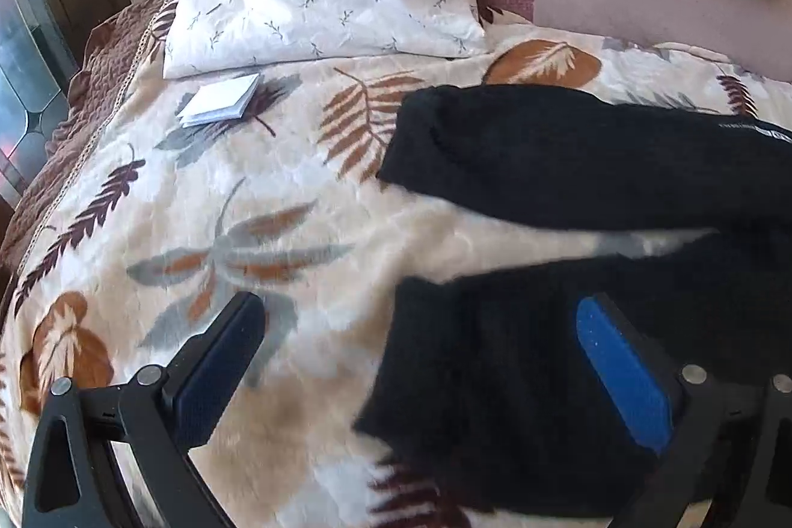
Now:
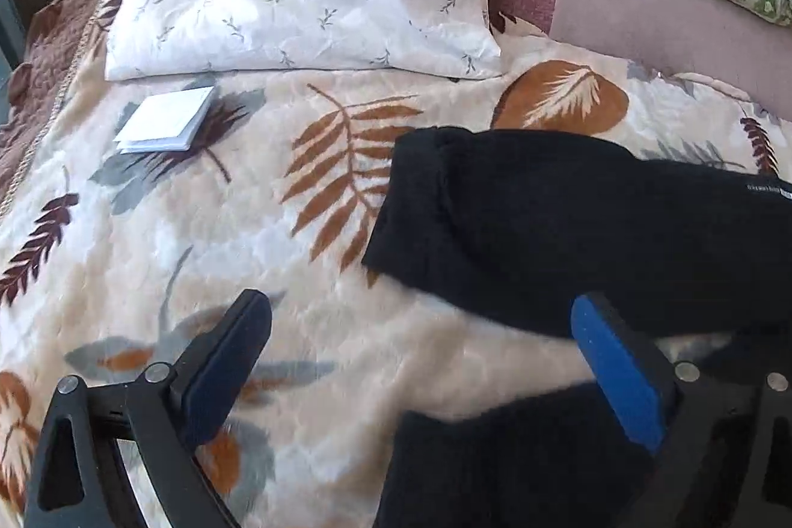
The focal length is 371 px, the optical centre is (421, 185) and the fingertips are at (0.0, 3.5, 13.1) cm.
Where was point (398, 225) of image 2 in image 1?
[403, 152]
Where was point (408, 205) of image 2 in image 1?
[409, 135]
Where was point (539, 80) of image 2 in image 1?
[521, 55]
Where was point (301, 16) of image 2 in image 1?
[326, 17]
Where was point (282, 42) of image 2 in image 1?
[312, 37]
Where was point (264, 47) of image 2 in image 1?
[298, 42]
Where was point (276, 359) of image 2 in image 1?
[307, 245]
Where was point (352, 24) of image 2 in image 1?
[365, 21]
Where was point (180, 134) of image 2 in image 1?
[234, 105]
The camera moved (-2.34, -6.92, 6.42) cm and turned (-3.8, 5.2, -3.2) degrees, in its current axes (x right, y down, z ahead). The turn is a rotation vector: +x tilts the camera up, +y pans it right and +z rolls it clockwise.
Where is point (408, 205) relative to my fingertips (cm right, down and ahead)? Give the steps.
Match in image 1: (409, 135)
Lens distortion: small
Corrected for the turn = (409, 135) rotated by (3.8, -5.2, 3.2) degrees = (378, 108)
Disparity in y = 108 − 205 = -97 px
Pixels from centre = 108 − 185 = -77 px
Depth = (focal length × move down − pixels from centre × move ahead) ÷ disparity = (371 × (-6.92) − (-77) × 6.42) ÷ (-97) = (-2567.32 − (-494.34)) ÷ (-97) = -2072.98 ÷ (-97) = 21.4 cm
Right of the camera = (x − centre x) × depth ÷ focal length = (408 − 421) × 21.4 ÷ 371 = -0.7 cm
Down from the camera = (y − centre y) × depth ÷ focal length = (205 − 185) × 21.4 ÷ 371 = 1.2 cm
From the fingertips = (right, down, depth) − fingertips = (-0.7, 1.2, 21.4) − (0.0, 3.5, 13.1) = (-0.7, -2.3, 8.3) cm
Would closing now pinch that exact spot? no
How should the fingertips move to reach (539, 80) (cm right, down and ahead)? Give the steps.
Match in image 1: (521, 55)
Lens distortion: too large to triangulate
Depth by eye ≈ 31.8 cm
Right of the camera ≈ 10.8 cm
Down from the camera ≈ -9.7 cm
From the fingertips = (right, down, depth) − fingertips = (10.8, -9.7, 31.8) − (0.0, 3.5, 13.1) = (10.8, -13.2, 18.7) cm
Would closing now pinch that exact spot? no
